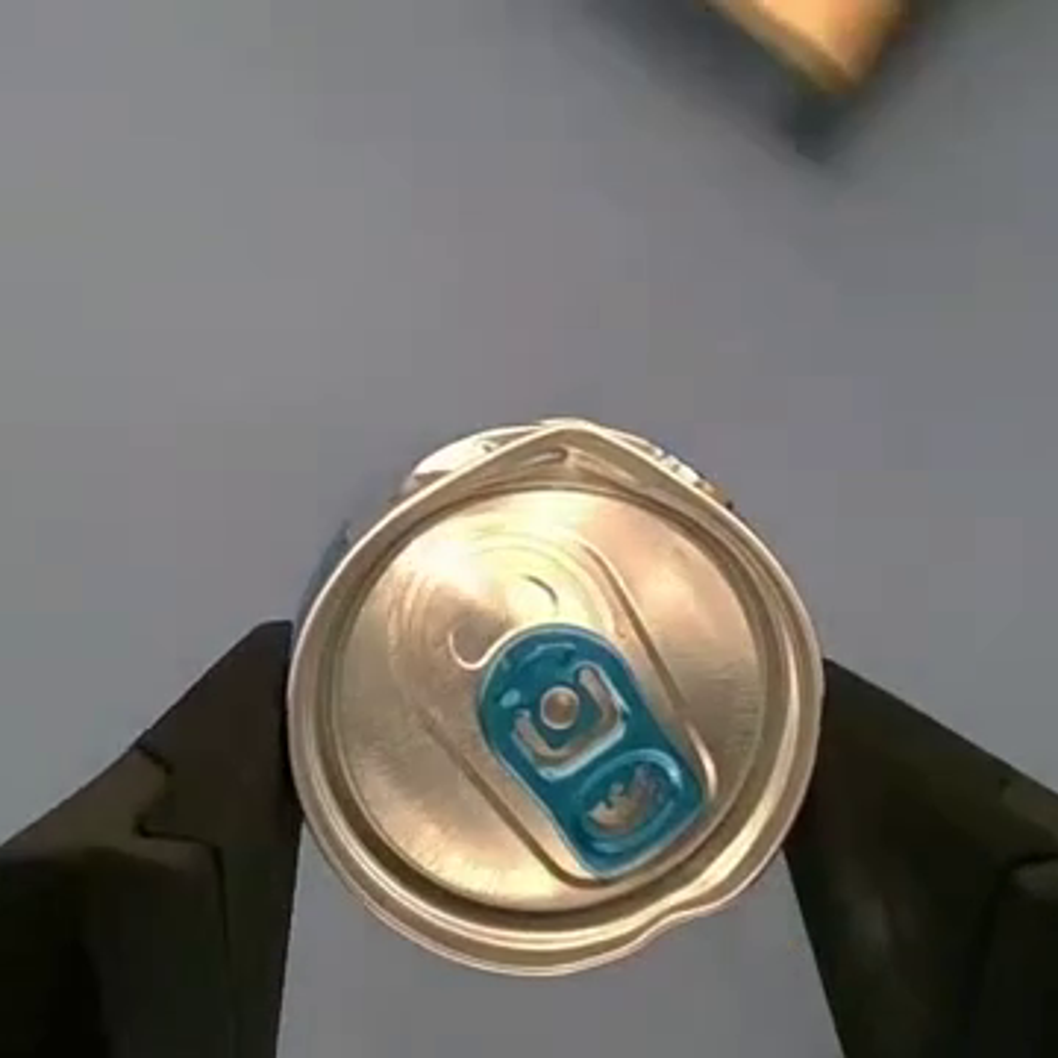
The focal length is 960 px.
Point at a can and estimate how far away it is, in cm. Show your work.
Position in the image: (559, 665)
Edge pixels: (360, 897), (736, 521)
Apparent size = sqrt((736 - 360)^2 + (897 - 521)^2) = 532 px
Physical size ≈ 5.0 cm
Depth = focal length * physical size / apparent size = 960 * 5.0 / 532 = 9.0 cm
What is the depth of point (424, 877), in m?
0.088
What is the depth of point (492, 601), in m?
0.090
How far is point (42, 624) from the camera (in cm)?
28.2
